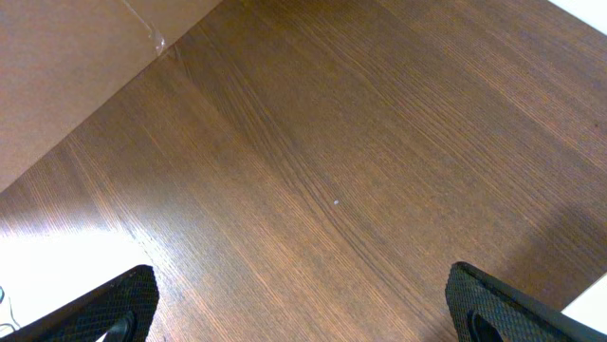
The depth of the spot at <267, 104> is 16.8 in.
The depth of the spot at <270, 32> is 17.9 in.
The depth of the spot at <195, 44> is 18.5 in.
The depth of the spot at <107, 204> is 16.6 in.
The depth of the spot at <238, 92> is 17.2 in.
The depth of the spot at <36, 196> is 17.4 in.
